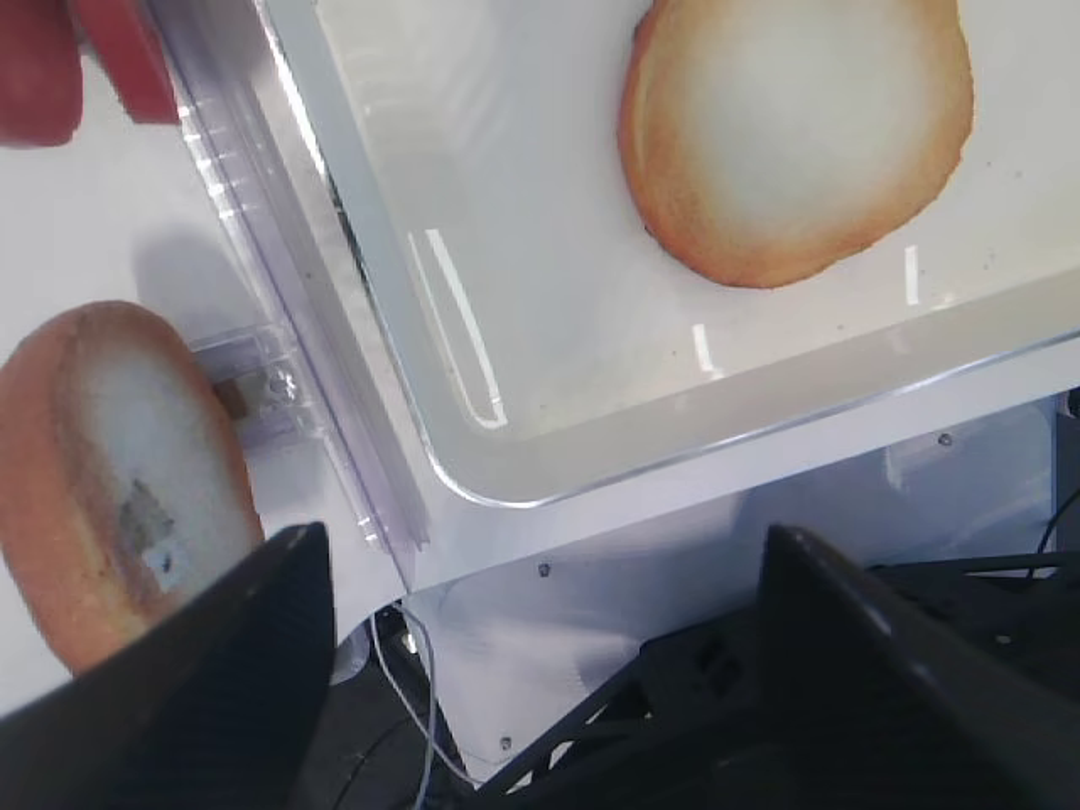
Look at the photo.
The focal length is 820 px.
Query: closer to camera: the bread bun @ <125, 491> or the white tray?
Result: The bread bun
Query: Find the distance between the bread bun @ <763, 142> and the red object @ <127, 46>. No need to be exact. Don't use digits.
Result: Fifteen centimetres
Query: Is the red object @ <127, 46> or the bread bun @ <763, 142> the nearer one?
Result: The red object
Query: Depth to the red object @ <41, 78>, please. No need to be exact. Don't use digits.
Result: Sixteen centimetres
